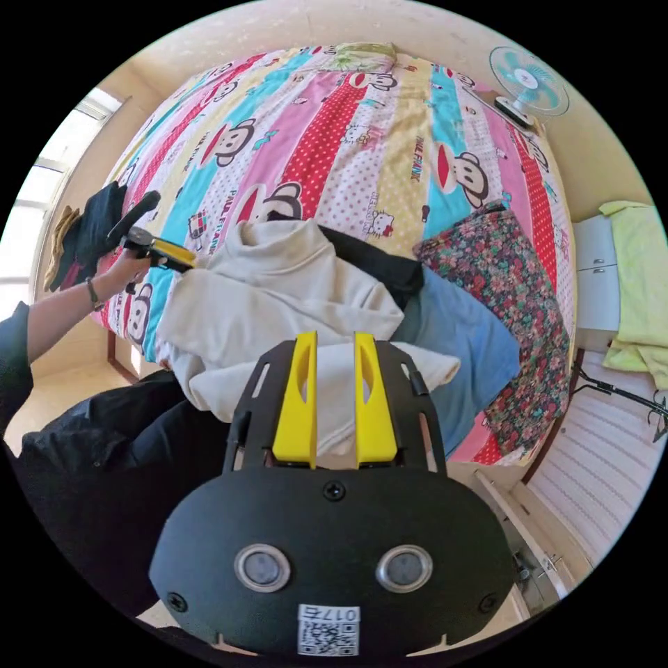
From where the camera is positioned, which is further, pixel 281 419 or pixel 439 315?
pixel 439 315

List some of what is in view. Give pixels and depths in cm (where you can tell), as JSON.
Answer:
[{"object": "black garment", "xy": [375, 268], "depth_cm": 29.7}, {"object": "floral cloth", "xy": [514, 292]}, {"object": "fan", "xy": [528, 80]}]

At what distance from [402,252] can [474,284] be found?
0.14 m

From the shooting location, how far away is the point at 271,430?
66 mm

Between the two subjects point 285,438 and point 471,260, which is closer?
point 285,438

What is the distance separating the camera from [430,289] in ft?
0.97

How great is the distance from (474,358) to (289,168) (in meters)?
0.52

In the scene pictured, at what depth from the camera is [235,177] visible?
1.034 feet

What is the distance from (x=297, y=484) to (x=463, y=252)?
398mm

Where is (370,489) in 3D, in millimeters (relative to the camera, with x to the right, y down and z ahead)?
(10, 40, 44)

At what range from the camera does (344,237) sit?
0.30 metres

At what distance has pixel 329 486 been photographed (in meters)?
0.05

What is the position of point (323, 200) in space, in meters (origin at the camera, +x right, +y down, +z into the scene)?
(-0.022, -0.266, 0.311)

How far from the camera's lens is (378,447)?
0.06m

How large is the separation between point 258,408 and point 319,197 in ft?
1.25

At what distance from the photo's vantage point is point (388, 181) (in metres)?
0.30

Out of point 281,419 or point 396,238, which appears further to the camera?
point 396,238

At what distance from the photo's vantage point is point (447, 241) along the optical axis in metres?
0.30
